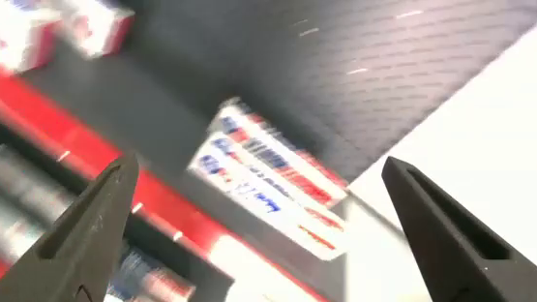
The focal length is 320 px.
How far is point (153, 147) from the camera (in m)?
0.366
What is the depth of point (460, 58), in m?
0.444
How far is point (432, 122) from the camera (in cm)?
49.5
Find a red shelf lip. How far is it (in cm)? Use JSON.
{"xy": [4, 95], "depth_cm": 32.8}
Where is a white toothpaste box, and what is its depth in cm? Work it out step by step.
Location: (221, 170)
Opposite edges: (200, 147), (319, 231)
Size in pixels = √((319 − 200)² + (231 − 147)²) = 146 px
True size ≈ 17.1 cm
Depth = focal length × true size ÷ size in pixels = 320 × 17.1 ÷ 146 = 37.5 cm
